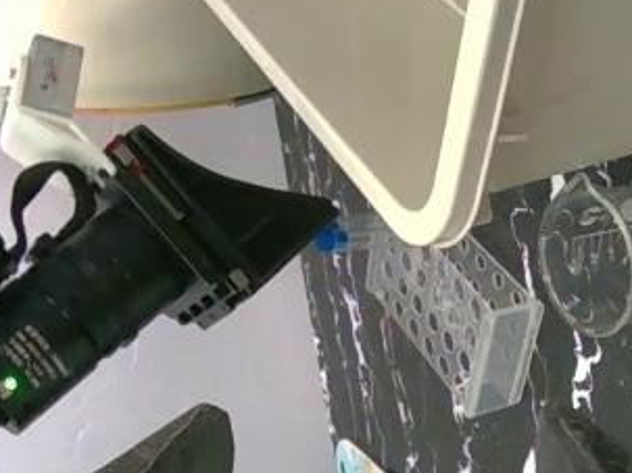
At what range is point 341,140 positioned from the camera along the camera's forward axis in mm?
338

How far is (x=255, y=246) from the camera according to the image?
0.46 meters

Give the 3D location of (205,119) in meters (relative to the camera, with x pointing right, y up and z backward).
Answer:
(-0.094, 0.101, -0.828)

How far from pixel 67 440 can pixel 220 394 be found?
0.450 feet

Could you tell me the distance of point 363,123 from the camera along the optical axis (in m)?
0.34

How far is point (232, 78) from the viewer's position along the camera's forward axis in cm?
59.4

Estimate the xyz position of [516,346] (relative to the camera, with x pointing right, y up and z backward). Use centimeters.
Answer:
(11.3, -6.2, -49.5)

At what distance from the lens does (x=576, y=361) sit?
46.3cm

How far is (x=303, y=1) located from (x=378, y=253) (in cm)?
22.5

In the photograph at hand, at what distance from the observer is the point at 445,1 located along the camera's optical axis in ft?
1.46

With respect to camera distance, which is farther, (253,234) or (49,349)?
(253,234)

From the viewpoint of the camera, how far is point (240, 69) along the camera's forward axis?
597 millimetres

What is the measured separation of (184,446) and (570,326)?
0.37 m

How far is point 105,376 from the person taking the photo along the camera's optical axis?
2.643ft

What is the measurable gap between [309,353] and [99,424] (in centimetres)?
19.9

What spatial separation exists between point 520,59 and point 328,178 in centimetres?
47.2

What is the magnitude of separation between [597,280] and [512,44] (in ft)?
0.73

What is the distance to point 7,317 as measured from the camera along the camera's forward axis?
40.0 centimetres

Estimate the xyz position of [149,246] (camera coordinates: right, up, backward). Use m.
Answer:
(-0.074, -0.006, -0.425)
